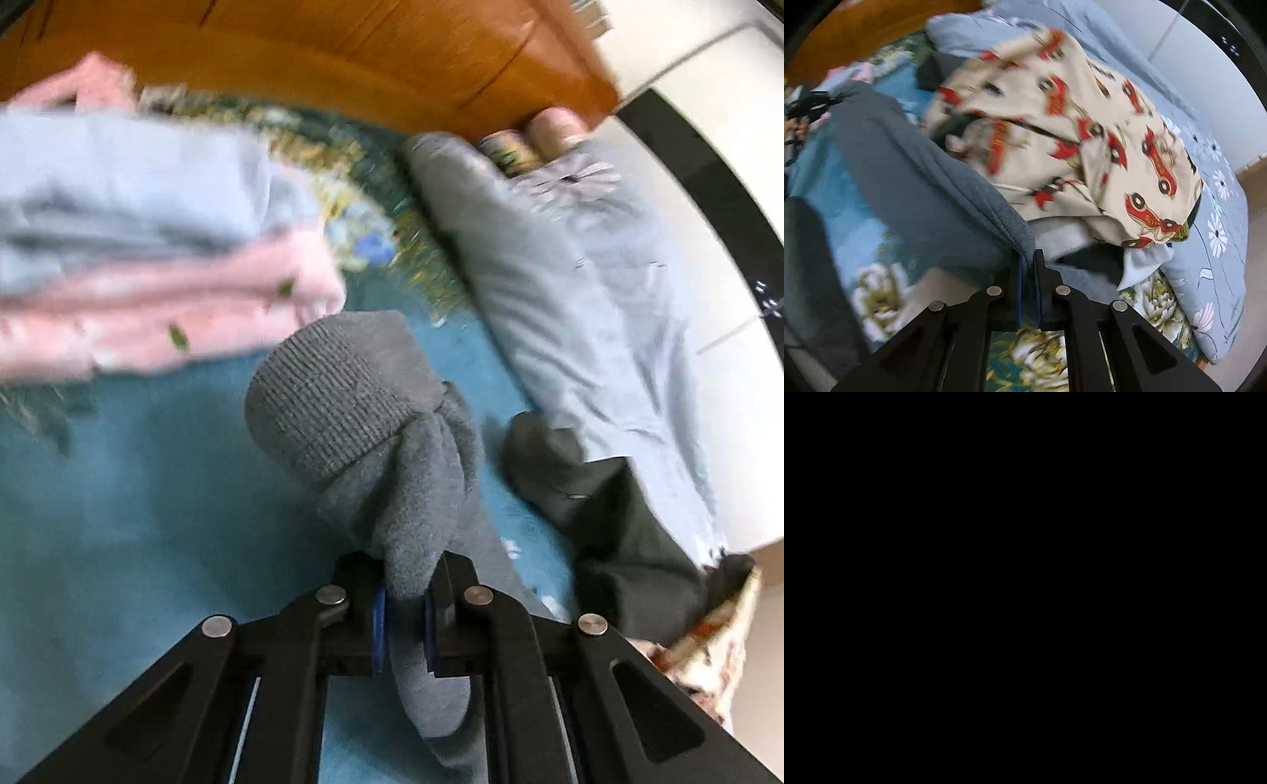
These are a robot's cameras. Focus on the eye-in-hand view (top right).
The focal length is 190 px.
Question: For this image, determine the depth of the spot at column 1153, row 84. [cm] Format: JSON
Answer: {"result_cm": 54.5}

